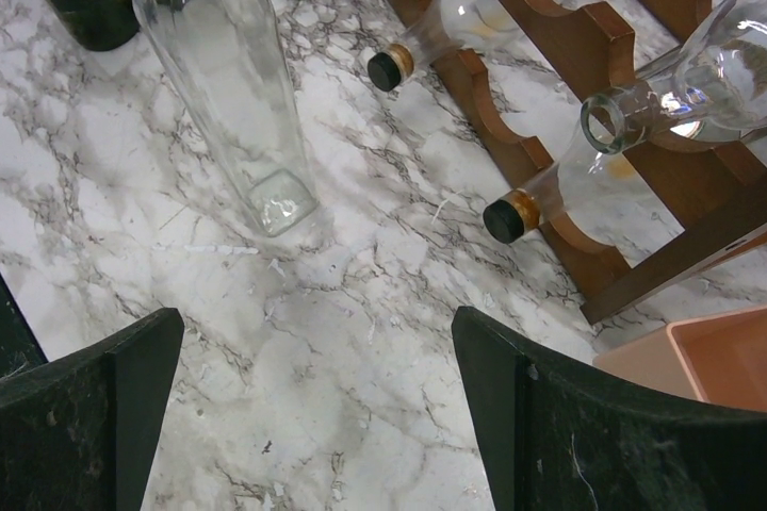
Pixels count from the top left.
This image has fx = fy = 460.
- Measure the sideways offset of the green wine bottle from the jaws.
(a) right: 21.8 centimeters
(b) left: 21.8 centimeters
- (b) left: 21.8 centimeters
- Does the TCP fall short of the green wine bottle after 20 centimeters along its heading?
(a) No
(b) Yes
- (b) Yes
